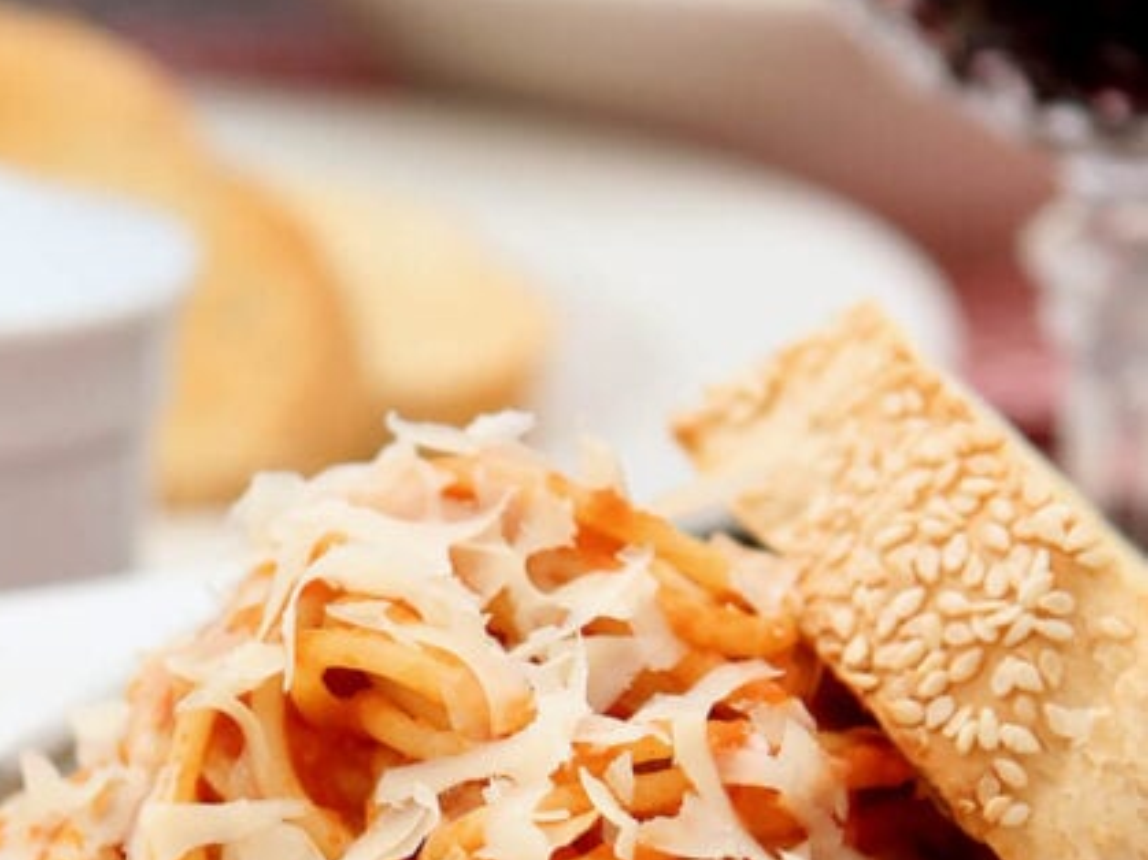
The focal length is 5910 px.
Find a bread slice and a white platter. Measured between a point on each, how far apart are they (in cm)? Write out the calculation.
Bread slice: pixel (428, 305), depth ≈ 86.7 cm
White platter: pixel (519, 184), depth ≈ 96.3 cm
Gap across the image ≈ 3.0 cm
Depth gap = 96.3 - 86.7 = 9.6 cm
Straight-line distance = √(gap across the image² + depth gap²) = √(3.0² + 9.6²) = 10.1 cm
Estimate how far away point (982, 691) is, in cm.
59.6
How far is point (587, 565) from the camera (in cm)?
61.7
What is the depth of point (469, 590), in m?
0.610
